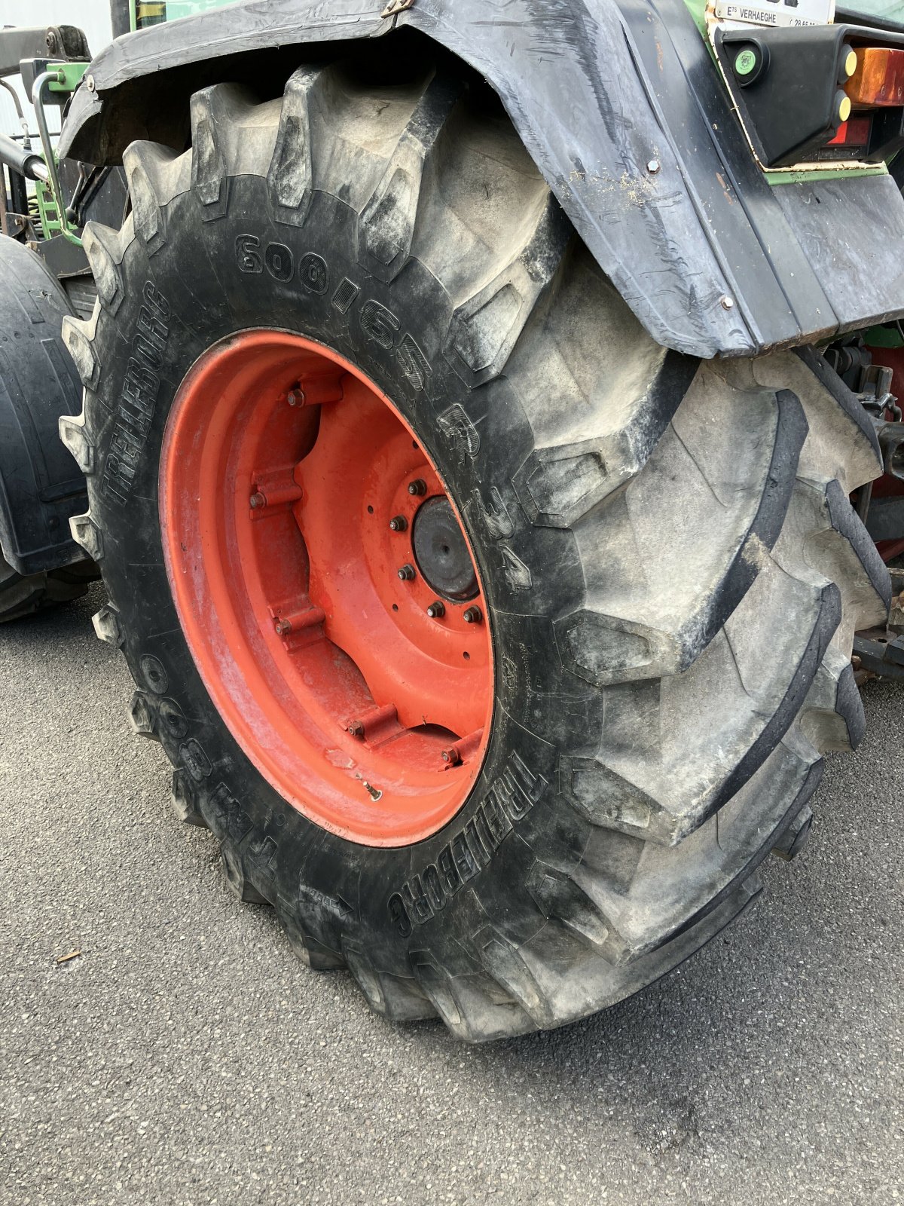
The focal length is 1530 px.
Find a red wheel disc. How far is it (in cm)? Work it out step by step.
Location: (323, 588)
Edges: (236, 338), (413, 841)
Size in the image = sqrt((413 - 236)^2 + (841 - 338)^2) = 533 px
Actual size: about 94.2 cm
Depth = focal length * actual size / size in the image = 1530 * 94.2 / 533 = 270.4 cm
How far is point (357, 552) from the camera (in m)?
2.80
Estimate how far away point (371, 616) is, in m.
2.79
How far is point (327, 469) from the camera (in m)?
2.71
